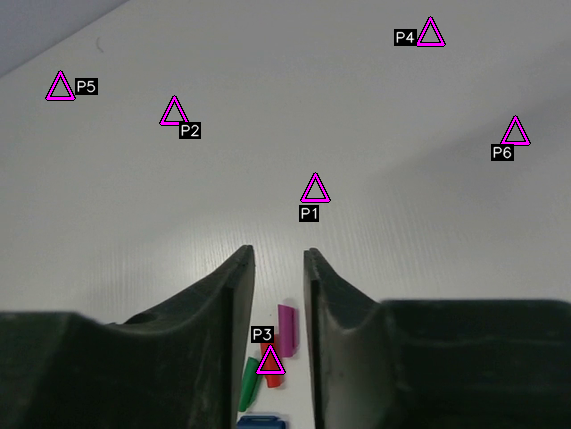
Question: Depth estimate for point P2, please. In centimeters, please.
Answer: About 41.7 centimeters.

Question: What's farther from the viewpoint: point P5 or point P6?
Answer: Point P5.

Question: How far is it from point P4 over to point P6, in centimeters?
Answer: About 12.3 centimeters.

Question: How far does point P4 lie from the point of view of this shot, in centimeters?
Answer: About 31.9 centimeters.

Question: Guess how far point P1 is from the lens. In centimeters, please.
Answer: About 32.1 centimeters.

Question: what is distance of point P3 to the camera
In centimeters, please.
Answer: About 28.5 centimeters.

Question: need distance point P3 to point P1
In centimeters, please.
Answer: About 15.2 centimeters.

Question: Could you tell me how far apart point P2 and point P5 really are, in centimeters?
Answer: About 24.4 centimeters.

